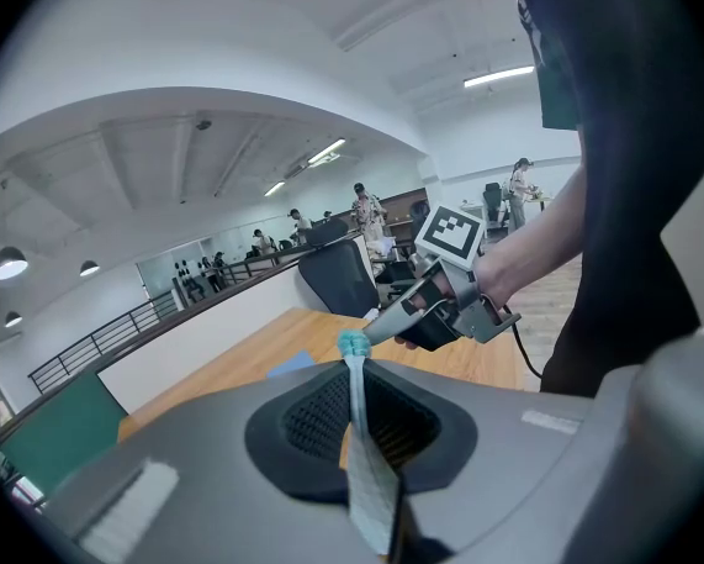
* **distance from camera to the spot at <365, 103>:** 1.714 m
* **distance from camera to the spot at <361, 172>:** 4.449 m
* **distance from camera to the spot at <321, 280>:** 1.040 m
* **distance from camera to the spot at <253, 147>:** 3.274 m
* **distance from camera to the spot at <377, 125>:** 1.873 m
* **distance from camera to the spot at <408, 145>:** 2.618 m
